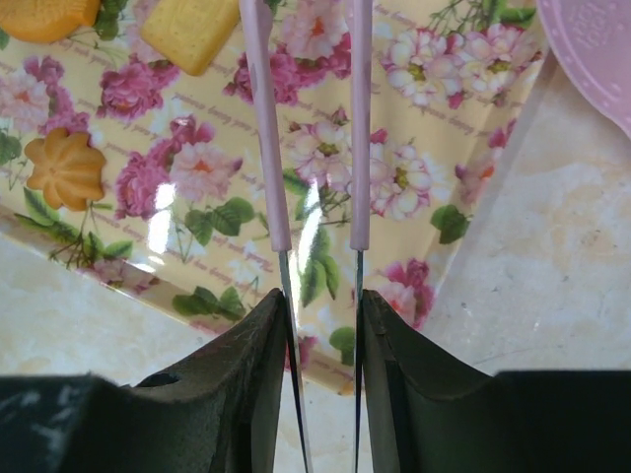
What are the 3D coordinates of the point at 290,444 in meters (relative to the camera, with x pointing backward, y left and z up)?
(-0.227, 0.013, -0.112)

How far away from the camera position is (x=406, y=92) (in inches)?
8.02

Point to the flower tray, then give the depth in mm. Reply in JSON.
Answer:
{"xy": [215, 177], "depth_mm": 220}

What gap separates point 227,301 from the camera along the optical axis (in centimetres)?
22.5

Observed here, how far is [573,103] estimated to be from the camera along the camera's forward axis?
0.196 meters

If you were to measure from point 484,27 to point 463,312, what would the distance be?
138 mm

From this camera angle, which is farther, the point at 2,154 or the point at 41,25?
the point at 2,154

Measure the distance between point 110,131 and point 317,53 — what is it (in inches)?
4.52

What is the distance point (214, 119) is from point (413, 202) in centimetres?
10.8

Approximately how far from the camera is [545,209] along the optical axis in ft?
0.659

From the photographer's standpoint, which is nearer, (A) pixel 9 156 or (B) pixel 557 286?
(B) pixel 557 286

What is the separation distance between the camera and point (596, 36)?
0.181m

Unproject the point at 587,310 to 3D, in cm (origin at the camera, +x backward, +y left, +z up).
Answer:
(-20.1, -13.3, -3.7)

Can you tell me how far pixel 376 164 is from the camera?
208 millimetres

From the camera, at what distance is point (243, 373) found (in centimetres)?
7.8

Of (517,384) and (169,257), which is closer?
(517,384)

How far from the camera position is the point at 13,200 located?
9.50 inches

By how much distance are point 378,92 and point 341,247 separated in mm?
78
